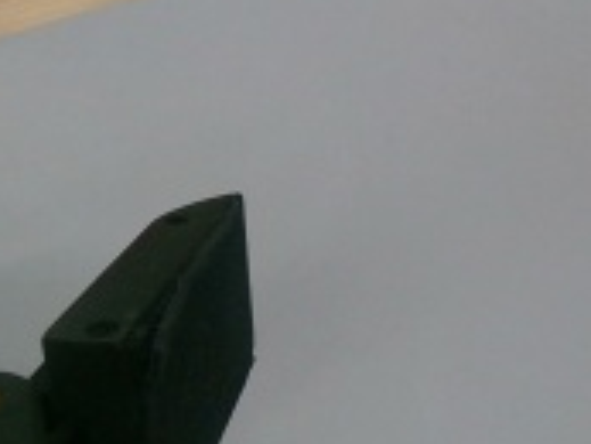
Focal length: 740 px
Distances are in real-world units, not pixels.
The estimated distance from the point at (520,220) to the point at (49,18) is 24.8 centimetres.
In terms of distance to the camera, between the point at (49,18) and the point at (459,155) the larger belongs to the point at (49,18).
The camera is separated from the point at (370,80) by 34.9 centimetres.
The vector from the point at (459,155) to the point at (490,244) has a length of 4.9 centimetres.
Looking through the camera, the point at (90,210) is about 29.5 centimetres away.
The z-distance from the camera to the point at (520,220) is 30.7 centimetres.
